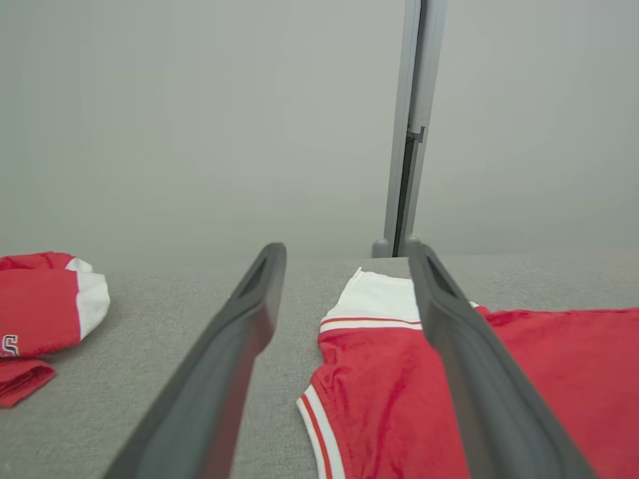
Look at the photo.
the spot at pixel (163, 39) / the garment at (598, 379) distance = 77.6 centimetres
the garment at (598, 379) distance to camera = 23.0 centimetres
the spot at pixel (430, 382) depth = 24.0 centimetres
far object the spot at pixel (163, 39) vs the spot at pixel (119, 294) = the spot at pixel (163, 39)
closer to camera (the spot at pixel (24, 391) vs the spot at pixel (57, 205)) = the spot at pixel (24, 391)
